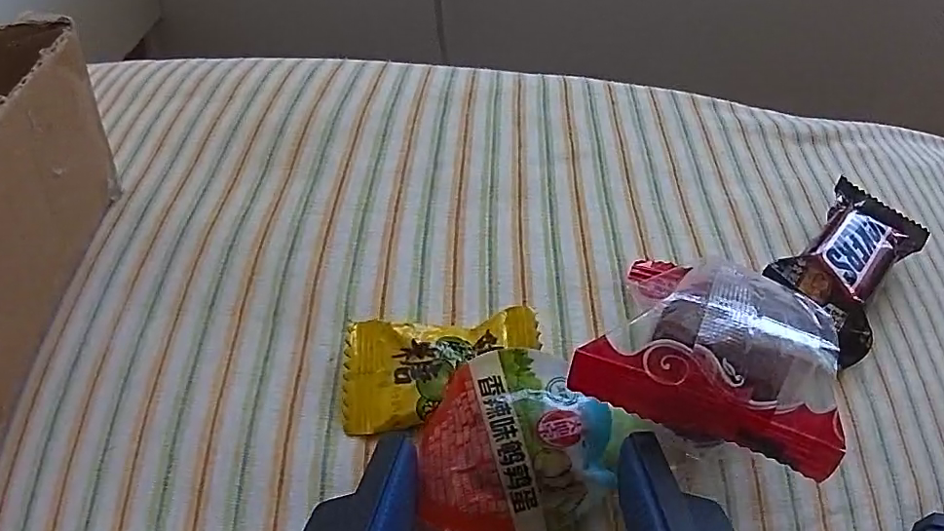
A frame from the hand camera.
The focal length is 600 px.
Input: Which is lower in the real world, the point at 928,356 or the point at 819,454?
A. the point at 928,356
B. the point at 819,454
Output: A
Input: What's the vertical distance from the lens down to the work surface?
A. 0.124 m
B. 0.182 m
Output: A
